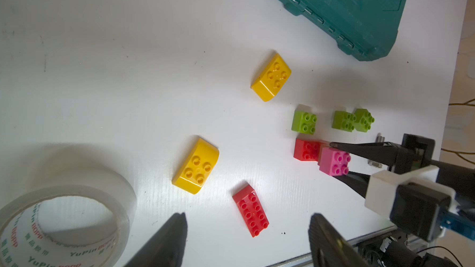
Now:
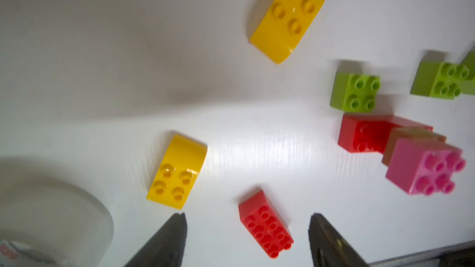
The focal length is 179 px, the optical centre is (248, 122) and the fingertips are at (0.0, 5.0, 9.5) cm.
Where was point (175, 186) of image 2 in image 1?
[198, 173]
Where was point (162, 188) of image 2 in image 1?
[191, 173]
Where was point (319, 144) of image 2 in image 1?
[283, 155]
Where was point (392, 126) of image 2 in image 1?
[321, 143]
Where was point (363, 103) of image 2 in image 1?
[309, 128]
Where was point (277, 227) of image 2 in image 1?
[260, 209]
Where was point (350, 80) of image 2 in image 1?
[302, 115]
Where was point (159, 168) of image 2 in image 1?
[191, 158]
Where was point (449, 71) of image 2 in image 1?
[347, 116]
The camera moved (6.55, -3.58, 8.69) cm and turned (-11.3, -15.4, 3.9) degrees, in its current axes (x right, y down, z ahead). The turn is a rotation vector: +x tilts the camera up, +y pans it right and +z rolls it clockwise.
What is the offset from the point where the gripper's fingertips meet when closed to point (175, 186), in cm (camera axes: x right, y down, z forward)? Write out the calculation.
In image 1: (198, 173)
Lens distortion: small
With the camera's turn undone = (198, 173) rotated by (11.3, 15.4, -3.9) degrees = (250, 137)
Disparity in x = 250 − 175 = 75 px
Pixels from centre = 250 − 248 = 2 px
Depth = (focal length × move right − pixels from centre × move ahead) / disparity = (179 × 6.55 − 2 × 8.69) / 75 = (1172.45 − 17.38) / 75 = 1155.07 / 75 = 15.4 cm
Right of the camera ≈ -6.2 cm
Down from the camera ≈ 5.2 cm
Offset = (right, down, depth) − fingertips = (-6.2, 5.2, 15.4) − (0.0, 5.0, 9.5) = (-6.2, 0.2, 5.9) cm
Between the fingers? no
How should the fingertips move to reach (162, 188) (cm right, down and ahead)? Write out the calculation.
In image 1: (191, 173)
Lens distortion: small
With the camera's turn undone = (191, 173) rotated by (11.3, 15.4, -3.9) degrees = (244, 137)
Disparity in x = 244 − 162 = 82 px
Pixels from centre = 244 − 248 = -4 px
Depth = (focal length × move right − pixels from centre × move ahead) / disparity = (179 × 6.55 − (-4) × 8.69) / 82 = (1172.45 − (-34.76)) / 82 = 1207.21 / 82 = 14.7 cm
Right of the camera ≈ -7.0 cm
Down from the camera ≈ 5.1 cm
Offset = (right, down, depth) − fingertips = (-7.0, 5.1, 14.7) − (0.0, 5.0, 9.5) = (-7.0, 0.1, 5.2) cm
Between the fingers? no
